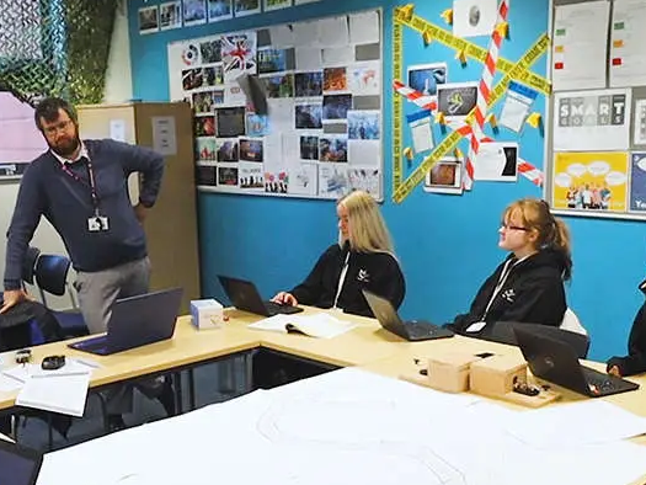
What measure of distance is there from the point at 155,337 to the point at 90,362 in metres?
0.33

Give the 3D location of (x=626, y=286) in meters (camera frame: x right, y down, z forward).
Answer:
(1.46, 0.21, 3.86)

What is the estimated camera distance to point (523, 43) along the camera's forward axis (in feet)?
13.8

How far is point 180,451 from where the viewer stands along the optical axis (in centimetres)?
207

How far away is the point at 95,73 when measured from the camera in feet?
23.5

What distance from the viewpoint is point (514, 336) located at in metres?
2.89

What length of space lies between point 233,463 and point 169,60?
5.26 metres

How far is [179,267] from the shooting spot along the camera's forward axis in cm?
658

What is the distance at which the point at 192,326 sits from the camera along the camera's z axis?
353cm

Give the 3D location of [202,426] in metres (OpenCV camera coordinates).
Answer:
(-0.32, 0.49, 2.26)

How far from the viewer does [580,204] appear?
157 inches

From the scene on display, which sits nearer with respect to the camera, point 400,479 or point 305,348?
point 400,479

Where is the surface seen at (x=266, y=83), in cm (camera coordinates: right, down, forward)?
(-36, -105, 585)

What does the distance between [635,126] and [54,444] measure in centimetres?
307

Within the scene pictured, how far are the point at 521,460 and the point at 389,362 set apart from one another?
39.3 inches

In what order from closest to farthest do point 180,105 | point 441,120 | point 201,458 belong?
point 201,458
point 441,120
point 180,105

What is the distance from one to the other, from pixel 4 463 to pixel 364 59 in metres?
3.81

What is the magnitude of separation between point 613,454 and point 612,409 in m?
0.35

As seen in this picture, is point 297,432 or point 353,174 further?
point 353,174

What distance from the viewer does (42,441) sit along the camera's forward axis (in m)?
4.15

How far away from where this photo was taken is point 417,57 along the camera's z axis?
477cm

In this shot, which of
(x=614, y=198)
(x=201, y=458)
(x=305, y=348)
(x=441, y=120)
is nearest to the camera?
(x=201, y=458)
